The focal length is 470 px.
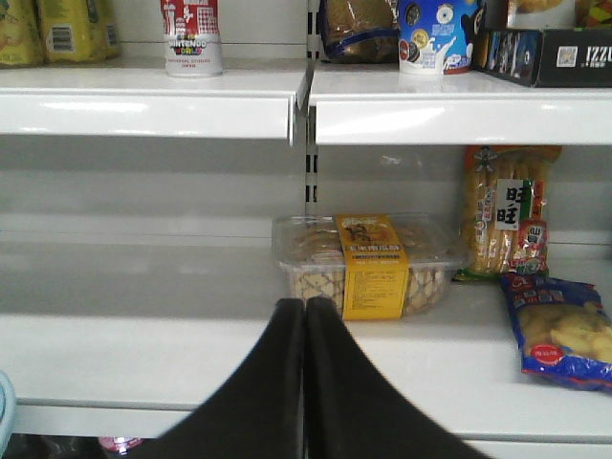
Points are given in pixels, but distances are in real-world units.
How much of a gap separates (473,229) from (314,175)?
0.815 feet

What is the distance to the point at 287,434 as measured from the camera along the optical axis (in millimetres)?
63

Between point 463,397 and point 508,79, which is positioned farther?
point 463,397

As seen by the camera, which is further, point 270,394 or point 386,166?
point 386,166

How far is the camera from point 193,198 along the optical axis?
0.766m

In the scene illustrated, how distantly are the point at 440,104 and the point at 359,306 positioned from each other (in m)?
0.316

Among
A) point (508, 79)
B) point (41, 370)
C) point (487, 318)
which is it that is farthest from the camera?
point (487, 318)

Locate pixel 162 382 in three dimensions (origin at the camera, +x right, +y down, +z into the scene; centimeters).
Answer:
(-14.9, 17.5, 49.5)

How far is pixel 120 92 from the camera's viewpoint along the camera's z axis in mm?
355

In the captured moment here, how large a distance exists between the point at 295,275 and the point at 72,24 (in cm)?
39.0

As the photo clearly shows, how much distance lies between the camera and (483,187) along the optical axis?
2.166 feet

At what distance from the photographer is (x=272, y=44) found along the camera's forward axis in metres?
0.667

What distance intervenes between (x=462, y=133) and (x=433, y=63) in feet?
0.472

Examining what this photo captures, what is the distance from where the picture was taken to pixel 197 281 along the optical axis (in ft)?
2.248

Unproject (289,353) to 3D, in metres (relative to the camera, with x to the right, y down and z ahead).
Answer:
(-0.003, 0.026, 0.088)

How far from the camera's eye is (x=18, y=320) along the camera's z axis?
1.965 ft

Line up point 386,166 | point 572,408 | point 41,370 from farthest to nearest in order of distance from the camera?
point 386,166 > point 41,370 > point 572,408

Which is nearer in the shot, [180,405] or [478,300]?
[180,405]

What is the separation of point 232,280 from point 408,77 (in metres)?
0.399

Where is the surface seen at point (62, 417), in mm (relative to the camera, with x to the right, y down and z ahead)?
(-240, 200, 470)

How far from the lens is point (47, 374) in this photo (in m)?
0.508

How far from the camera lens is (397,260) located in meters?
0.543

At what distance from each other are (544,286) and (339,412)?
609 millimetres
